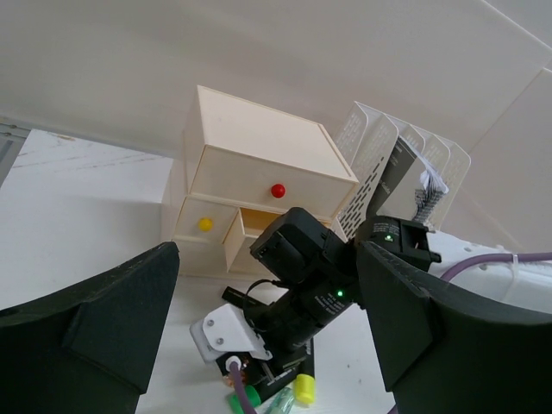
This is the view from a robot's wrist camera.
By my estimate, the surface at (2, 261) is 430mm from the camera.
From the lens, the surface at (78, 130) is about 688mm away.
Comparing how far the surface at (174, 300) and the surface at (100, 329) are from the camera, the nearer is the surface at (100, 329).
